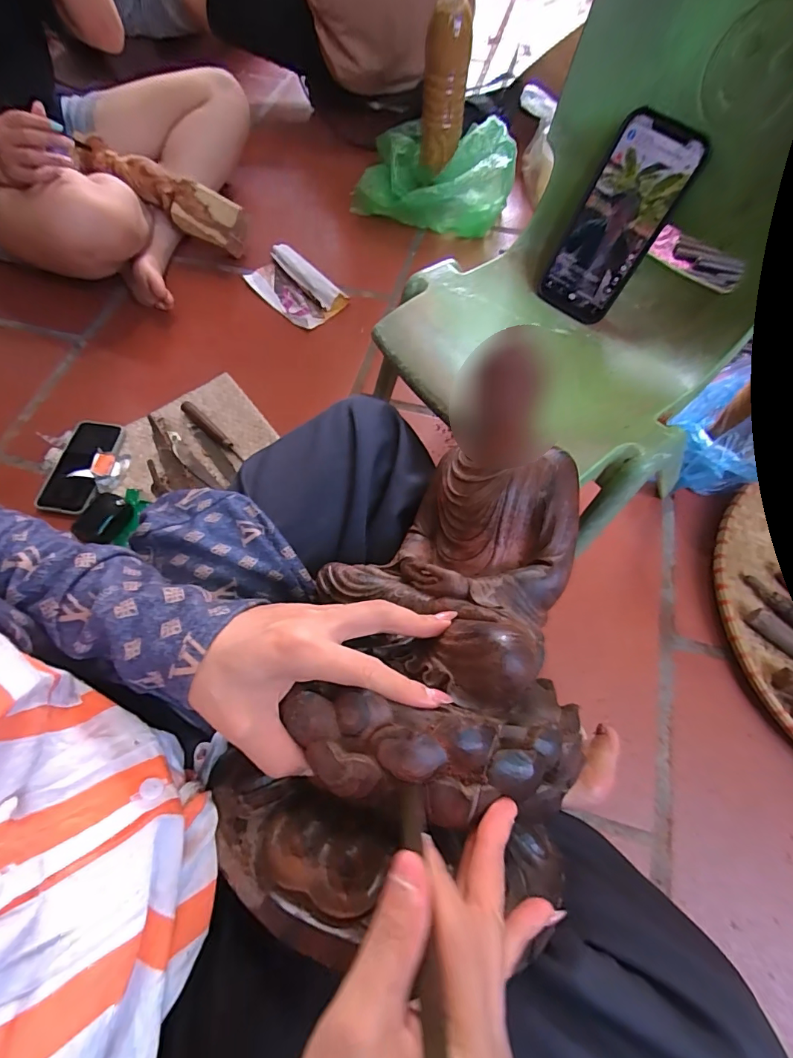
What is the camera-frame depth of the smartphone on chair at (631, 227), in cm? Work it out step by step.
Opposite edges: (678, 121), (563, 313)
Real size across the line of sight: about 21.9 cm
Size in the image = sqrt((678 - 563)^2 + (313 - 121)^2) = 224 px
Focal length: about 450 px
Depth = focal length * real size / size in the image = 450 * 21.9 / 224 = 44.0 cm
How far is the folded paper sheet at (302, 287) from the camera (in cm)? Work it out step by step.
Opposite edges: (270, 250), (341, 311)
Real size across the line of sight: about 17.7 cm
Size in the image = sqrt((341 - 270)^2 + (311 - 250)^2) = 94 px
Depth = focal length * real size / size in the image = 450 * 17.7 / 94 = 84.7 cm
